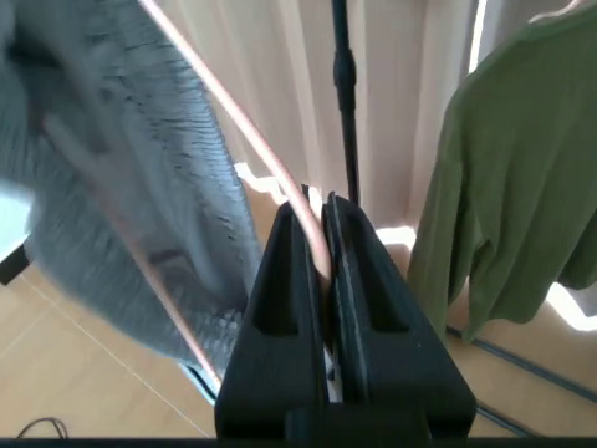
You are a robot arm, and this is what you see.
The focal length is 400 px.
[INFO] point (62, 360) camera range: 4.2 ft
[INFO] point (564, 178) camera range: 1.6 ft
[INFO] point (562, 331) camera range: 3.3 ft
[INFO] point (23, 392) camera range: 4.1 ft
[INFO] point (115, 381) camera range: 4.0 ft
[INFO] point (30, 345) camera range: 4.4 ft
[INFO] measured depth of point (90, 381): 4.0 ft
